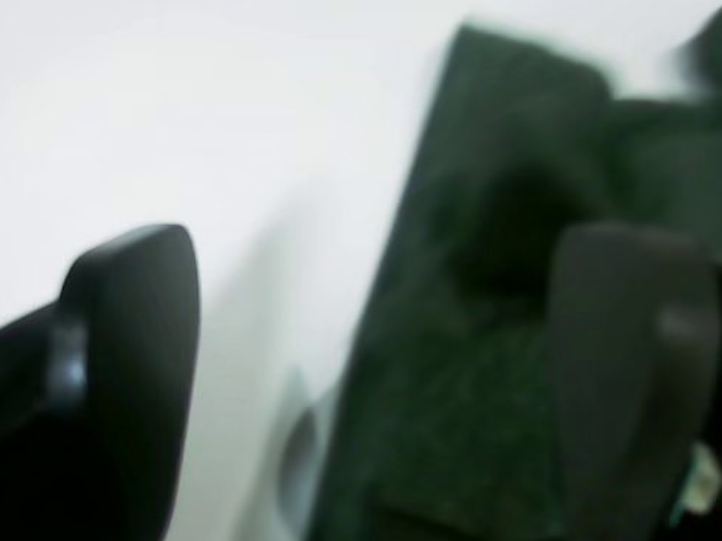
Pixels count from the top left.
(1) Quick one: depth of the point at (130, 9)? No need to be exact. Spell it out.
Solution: One hundred sixty-nine millimetres
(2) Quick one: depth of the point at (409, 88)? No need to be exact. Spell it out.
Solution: One hundred seventy millimetres
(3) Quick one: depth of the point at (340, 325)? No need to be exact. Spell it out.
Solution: One hundred sixty-two millimetres
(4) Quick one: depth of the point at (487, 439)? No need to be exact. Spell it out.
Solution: One hundred forty-one millimetres
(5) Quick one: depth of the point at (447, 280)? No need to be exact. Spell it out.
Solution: One hundred fifty-two millimetres
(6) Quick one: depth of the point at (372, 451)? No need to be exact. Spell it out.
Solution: One hundred forty-four millimetres
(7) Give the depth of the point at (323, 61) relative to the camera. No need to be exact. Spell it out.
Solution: One hundred seventy millimetres
